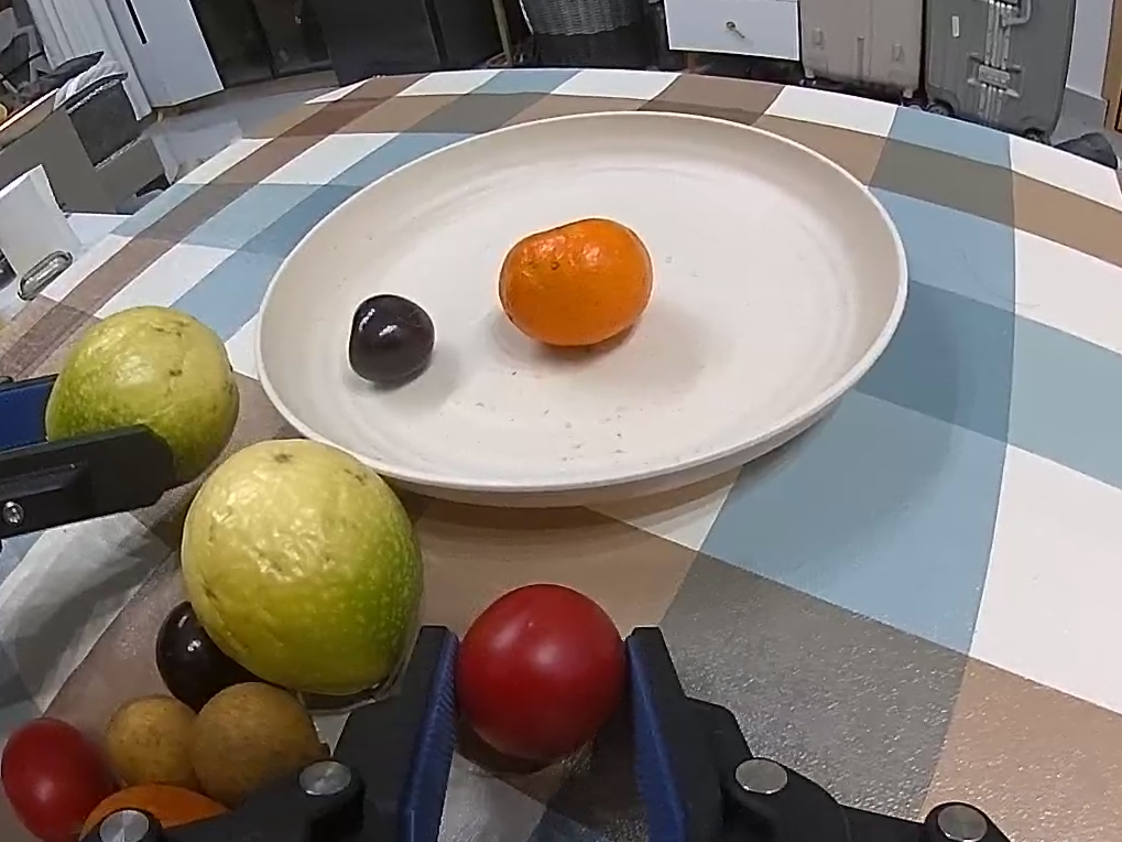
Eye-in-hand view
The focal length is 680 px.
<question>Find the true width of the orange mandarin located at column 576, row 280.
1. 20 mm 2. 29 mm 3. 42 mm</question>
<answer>3</answer>
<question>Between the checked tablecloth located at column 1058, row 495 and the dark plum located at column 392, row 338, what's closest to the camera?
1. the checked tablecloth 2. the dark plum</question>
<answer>1</answer>
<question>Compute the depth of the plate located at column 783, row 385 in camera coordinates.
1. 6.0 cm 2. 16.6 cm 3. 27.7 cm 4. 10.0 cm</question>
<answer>2</answer>
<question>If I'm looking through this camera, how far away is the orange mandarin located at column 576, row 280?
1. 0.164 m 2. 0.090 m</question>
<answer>1</answer>
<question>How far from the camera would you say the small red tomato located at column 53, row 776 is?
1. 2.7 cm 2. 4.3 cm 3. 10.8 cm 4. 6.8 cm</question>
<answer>3</answer>
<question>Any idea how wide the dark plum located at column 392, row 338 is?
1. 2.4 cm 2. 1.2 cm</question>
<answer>1</answer>
